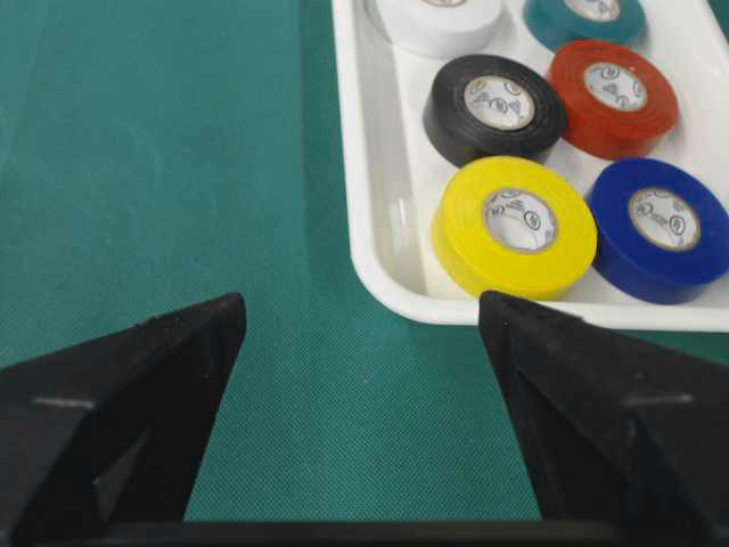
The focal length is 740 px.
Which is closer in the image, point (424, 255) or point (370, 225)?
point (370, 225)

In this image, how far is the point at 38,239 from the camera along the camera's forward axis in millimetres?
309

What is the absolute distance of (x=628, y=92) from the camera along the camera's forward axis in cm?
40.7

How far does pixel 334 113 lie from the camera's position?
37.8cm

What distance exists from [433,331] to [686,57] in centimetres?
23.8

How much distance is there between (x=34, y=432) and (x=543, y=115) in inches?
13.19

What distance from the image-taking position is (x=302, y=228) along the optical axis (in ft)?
1.10

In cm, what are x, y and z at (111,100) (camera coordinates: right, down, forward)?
(-11.9, -8.8, 35.5)

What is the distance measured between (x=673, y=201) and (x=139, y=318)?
257 millimetres

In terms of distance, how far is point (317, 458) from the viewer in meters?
0.28

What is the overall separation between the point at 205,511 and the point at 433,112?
0.22m

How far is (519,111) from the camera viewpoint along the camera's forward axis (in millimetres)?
386

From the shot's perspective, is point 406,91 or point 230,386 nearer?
point 230,386

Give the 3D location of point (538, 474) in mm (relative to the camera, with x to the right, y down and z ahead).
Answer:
(30, 32, 124)

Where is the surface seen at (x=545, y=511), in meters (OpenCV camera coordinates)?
(0.030, 0.037, 0.120)

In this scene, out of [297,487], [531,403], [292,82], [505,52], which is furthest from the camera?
[505,52]

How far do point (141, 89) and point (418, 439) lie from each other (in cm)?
21.6

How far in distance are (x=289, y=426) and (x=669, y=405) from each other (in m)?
0.21

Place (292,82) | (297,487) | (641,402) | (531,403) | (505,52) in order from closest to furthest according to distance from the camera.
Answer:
1. (641,402)
2. (531,403)
3. (297,487)
4. (292,82)
5. (505,52)

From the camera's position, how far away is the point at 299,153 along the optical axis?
0.36 m

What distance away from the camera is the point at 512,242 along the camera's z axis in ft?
1.15

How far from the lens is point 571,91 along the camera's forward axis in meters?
0.39

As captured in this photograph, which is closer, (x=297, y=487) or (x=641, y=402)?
(x=641, y=402)
